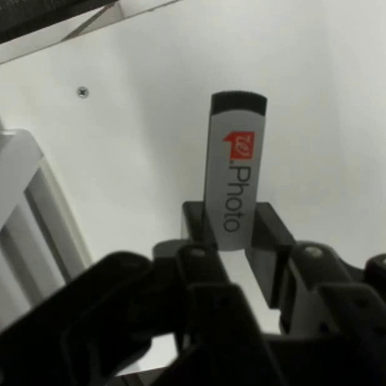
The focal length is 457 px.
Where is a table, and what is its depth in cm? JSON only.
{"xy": [128, 142], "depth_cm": 32.5}
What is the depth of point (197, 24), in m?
0.289
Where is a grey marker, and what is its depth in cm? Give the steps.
Location: (236, 166)
Edges: (226, 251), (239, 92)
Apparent size = √((239 - 226)² + (251 - 92)²) = 160 px
Physical size ≈ 5.5 cm
Distance = focal length × physical size / apparent size = 457 × 5.5 / 160 = 15.7 cm
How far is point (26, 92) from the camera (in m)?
0.313
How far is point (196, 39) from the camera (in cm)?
29.3
